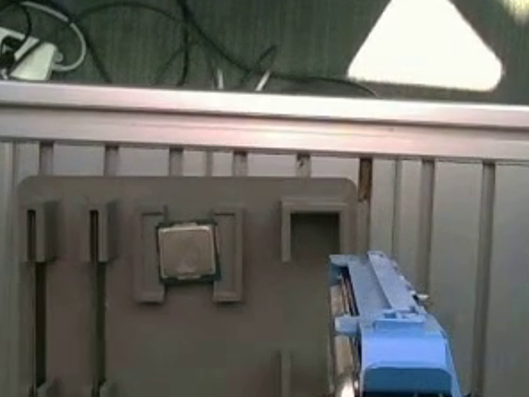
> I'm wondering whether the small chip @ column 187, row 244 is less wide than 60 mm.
Yes
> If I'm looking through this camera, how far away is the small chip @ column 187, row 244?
17 in
